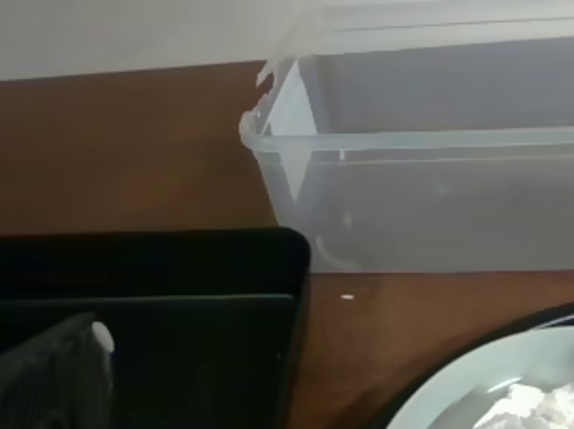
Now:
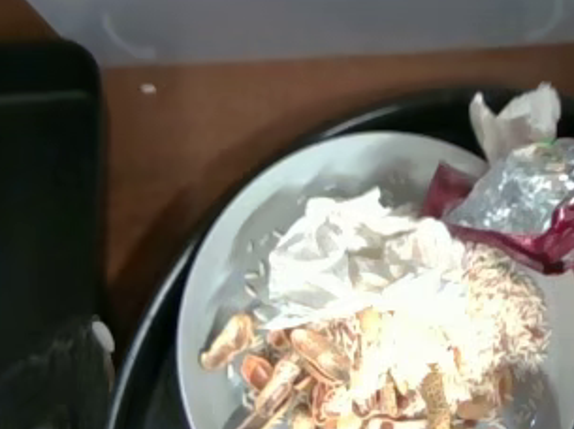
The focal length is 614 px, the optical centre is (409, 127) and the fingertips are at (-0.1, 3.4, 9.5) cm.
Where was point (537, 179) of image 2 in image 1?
out of view
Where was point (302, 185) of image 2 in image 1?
[500, 387]
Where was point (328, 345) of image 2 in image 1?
out of view
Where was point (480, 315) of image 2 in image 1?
out of view
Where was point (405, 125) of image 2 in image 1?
out of view
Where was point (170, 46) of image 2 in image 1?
[372, 259]
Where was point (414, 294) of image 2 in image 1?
out of view
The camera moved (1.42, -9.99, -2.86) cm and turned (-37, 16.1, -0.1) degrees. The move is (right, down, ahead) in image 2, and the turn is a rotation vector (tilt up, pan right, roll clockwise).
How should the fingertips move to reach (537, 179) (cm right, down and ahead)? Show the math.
Same point in image 1: out of view, so can't triangulate
Depth ≈ 24.9 cm
Right of the camera = (x − centre x) × depth ÷ focal length = (537 − 409) × 24.9 ÷ 614 = 5.2 cm
Down from the camera = (y − centre y) × depth ÷ focal length = (179 − 127) × 24.9 ÷ 614 = 2.1 cm
From the fingertips = (right, down, depth) − fingertips = (5.2, 2.1, 24.9) − (-0.1, 3.4, 9.5) = (5.3, -1.3, 15.4) cm
If I closed now, would that point be between the fingertips? no
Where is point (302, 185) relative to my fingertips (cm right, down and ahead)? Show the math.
Same point in image 1: (500, 387)
Lens distortion: small
Corrected for the turn = (500, 387) rotated by (37, -16.1, 0.1) degrees = (320, -29)
Parallax in y = -29 − 185 = -214 px
Pixels from centre = -29 − 127 = -156 px
Depth = (focal length × move down − pixels from centre × move ahead) ÷ parallax = (614 × (-9.99) − (-156) × (-2.86)) ÷ (-214) = (-6133.86 − 446.16) ÷ (-214) = -6580.02 ÷ (-214) = 30.7 cm
Right of the camera = (x − centre x) × depth ÷ focal length = (302 − 409) × 30.7 ÷ 614 = -5.4 cm
Down from the camera = (y − centre y) × depth ÷ focal length = (185 − 127) × 30.7 ÷ 614 = 2.9 cm
From the fingertips = (right, down, depth) − fingertips = (-5.4, 2.9, 30.7) − (-0.1, 3.4, 9.5) = (-5.3, -0.5, 21.2) cm
If I closed now, would that point be between the fingertips? no
